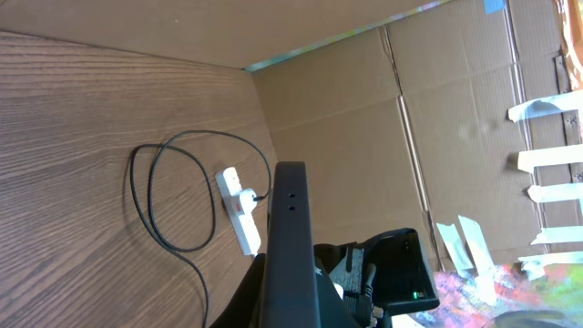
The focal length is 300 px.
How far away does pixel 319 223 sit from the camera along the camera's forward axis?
1047mm

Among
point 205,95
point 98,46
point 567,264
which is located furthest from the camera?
point 567,264

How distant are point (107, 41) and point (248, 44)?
0.32 m

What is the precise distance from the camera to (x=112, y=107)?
44.4cm

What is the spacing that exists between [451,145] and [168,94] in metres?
0.79

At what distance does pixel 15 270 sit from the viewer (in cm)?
29.2

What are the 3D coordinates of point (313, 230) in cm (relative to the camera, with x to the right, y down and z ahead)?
(7.6, 23.4, 105.9)

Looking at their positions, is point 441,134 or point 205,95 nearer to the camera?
point 205,95

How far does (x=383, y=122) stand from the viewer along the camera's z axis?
917 millimetres

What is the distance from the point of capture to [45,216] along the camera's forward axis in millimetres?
326

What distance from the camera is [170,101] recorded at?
57.4cm

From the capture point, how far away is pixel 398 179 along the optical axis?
94.5 cm

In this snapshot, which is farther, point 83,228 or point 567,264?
point 567,264

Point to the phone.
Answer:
(290, 246)

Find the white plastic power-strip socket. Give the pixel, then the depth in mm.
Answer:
(239, 209), 645 mm

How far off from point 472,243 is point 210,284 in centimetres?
82.3

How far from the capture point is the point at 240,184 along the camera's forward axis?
695 mm

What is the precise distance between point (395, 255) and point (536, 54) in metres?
0.86

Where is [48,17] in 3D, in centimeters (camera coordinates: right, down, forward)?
(-28.2, -17.0, 34.0)
